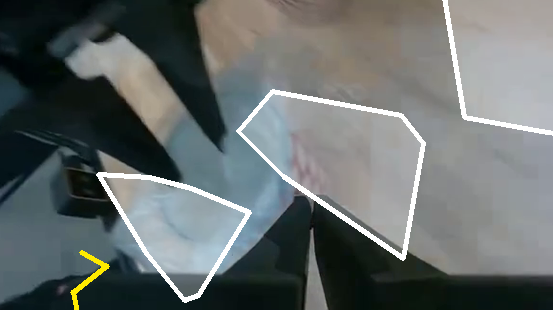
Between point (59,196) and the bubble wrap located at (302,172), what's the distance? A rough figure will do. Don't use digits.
twenty-five centimetres
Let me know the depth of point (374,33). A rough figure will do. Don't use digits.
twenty-seven centimetres
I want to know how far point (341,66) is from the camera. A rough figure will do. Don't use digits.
twenty-seven centimetres
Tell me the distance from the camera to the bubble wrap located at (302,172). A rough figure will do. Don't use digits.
twenty-six centimetres
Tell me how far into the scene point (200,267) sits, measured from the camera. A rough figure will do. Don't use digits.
sixteen centimetres
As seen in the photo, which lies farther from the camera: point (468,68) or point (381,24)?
point (381,24)
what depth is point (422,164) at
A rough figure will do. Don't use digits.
twenty-two centimetres
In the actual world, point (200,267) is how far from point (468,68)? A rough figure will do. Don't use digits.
twenty-three centimetres
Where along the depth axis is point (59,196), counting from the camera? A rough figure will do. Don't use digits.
thirty-two centimetres
